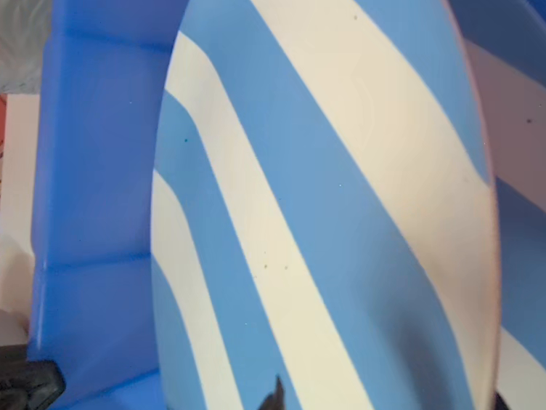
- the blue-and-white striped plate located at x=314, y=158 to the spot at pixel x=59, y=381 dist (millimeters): 174
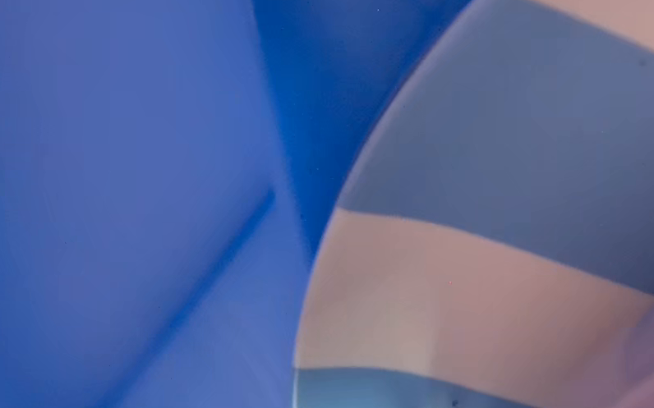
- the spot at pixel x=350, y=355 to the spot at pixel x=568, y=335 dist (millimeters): 41
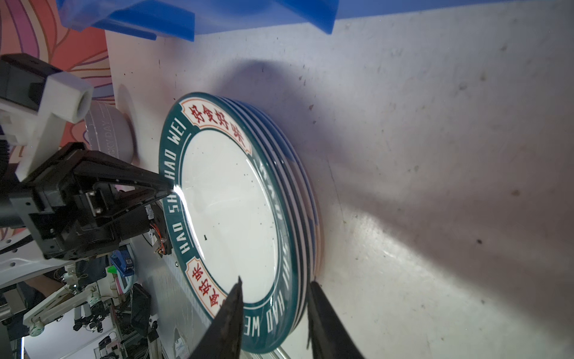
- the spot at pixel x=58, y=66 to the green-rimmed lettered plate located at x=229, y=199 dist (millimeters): 621
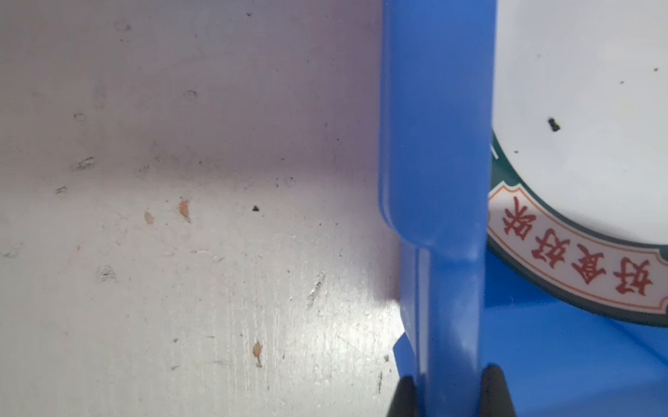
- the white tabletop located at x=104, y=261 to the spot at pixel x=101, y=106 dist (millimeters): 53
